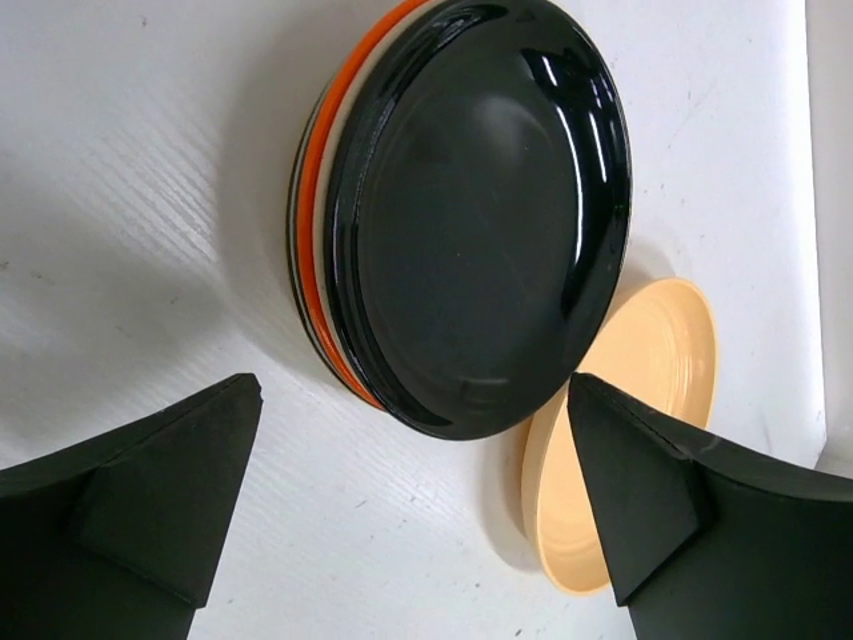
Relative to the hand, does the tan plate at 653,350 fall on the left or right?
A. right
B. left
A
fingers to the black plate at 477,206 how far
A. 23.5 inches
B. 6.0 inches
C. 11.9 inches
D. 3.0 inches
D
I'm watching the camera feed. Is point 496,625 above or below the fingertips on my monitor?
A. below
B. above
A
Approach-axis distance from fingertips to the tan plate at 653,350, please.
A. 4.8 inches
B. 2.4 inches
A
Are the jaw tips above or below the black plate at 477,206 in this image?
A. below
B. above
A
